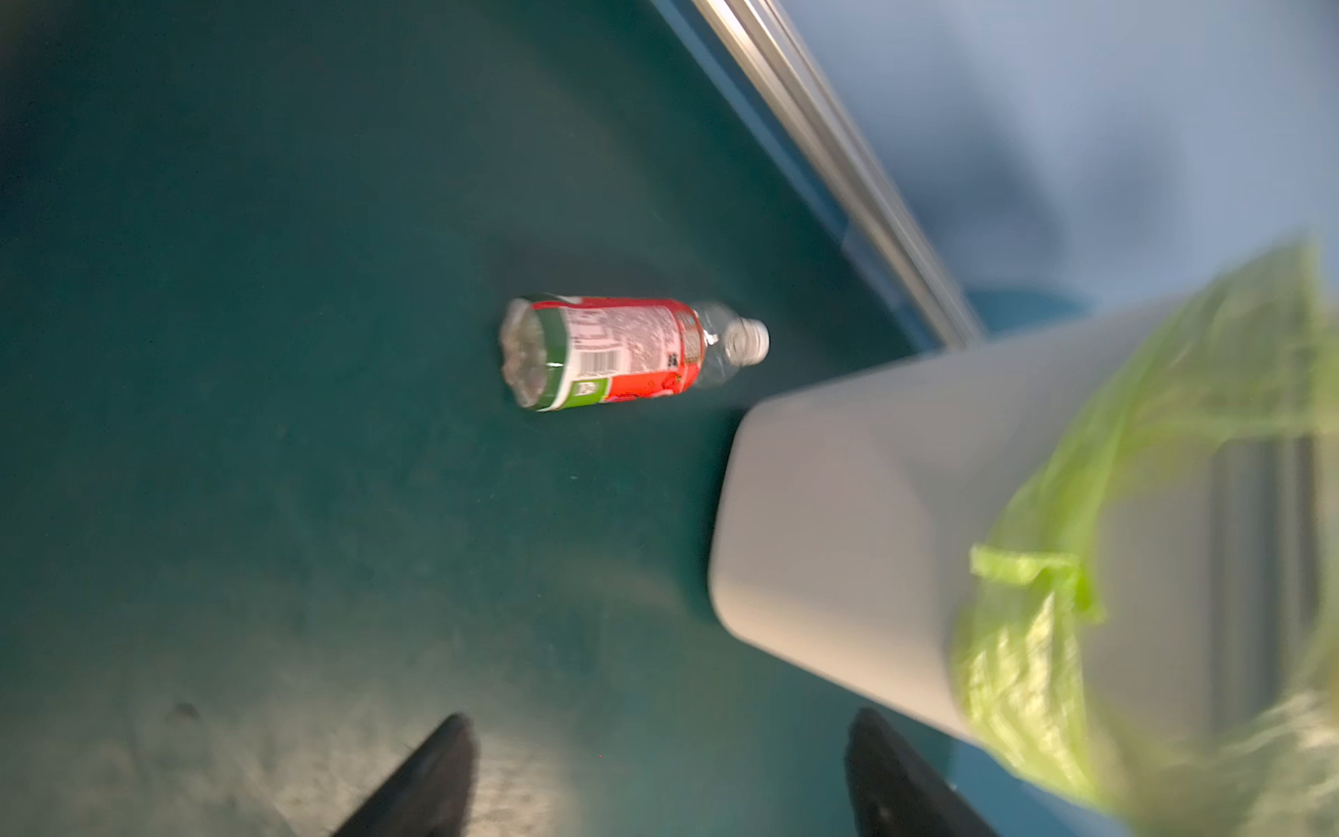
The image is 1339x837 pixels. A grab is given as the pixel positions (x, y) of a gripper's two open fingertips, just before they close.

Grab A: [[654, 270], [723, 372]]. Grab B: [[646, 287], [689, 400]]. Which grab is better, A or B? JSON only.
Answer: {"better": "B", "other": "slips"}

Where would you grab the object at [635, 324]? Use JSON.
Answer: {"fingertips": [[654, 291], [669, 410]]}

